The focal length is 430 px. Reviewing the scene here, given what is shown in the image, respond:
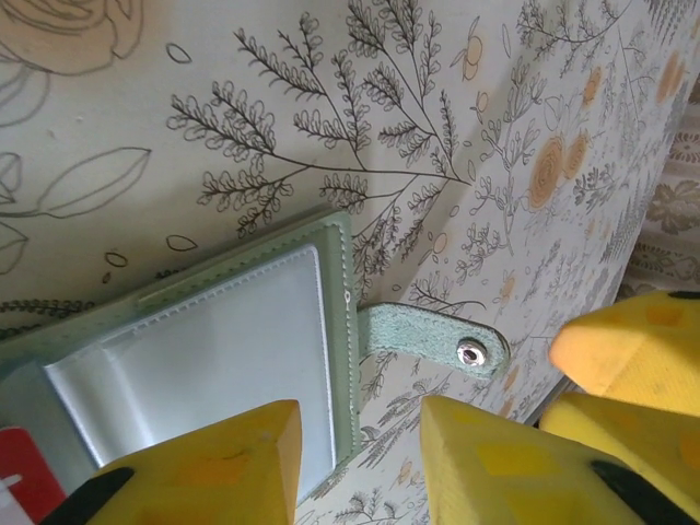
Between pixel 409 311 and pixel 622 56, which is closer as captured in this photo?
pixel 409 311

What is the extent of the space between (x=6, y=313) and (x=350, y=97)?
87 mm

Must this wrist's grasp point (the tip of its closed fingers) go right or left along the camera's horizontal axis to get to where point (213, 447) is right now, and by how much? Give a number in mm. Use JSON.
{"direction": "left", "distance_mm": 25}

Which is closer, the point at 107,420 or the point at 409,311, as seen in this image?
the point at 107,420

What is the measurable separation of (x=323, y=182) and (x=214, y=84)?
0.04m

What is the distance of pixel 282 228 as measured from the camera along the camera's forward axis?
110 mm

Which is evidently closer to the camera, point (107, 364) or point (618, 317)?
point (107, 364)

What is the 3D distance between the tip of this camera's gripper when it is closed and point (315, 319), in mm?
35

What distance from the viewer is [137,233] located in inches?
3.29

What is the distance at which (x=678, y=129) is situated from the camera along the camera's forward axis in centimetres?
48.0

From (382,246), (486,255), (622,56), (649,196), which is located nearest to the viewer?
(382,246)

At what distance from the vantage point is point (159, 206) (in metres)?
0.09

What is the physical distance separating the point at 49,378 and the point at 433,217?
0.412 feet

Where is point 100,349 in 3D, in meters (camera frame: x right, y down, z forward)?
(-0.047, 0.016, 0.079)

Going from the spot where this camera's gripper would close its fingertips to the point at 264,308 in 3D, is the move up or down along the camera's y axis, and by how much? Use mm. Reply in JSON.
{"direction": "up", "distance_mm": 23}

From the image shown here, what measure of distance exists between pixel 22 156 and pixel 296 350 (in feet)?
0.25

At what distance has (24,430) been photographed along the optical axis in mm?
71

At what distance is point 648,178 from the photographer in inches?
17.14

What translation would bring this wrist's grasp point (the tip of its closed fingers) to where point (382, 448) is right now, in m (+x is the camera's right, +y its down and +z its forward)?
(0.012, 0.053, 0.105)

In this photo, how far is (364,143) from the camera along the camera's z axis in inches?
4.74

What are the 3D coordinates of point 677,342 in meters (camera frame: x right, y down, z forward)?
(0.086, 0.021, 0.111)

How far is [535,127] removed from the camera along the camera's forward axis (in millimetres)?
197

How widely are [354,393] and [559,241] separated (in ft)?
0.67

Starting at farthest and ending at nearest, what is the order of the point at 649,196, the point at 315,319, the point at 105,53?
1. the point at 649,196
2. the point at 315,319
3. the point at 105,53

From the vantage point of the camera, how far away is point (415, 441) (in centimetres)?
22.5

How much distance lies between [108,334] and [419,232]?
4.22 inches

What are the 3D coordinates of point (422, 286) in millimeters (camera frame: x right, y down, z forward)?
(28, 9, 172)
